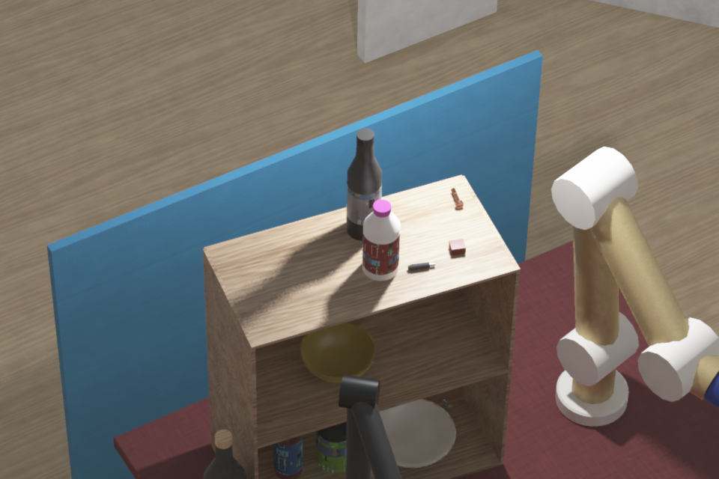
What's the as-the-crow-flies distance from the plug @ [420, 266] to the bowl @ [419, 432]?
54 cm
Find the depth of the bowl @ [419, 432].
500 cm
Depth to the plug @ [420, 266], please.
456 cm
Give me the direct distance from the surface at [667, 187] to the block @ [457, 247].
200 cm
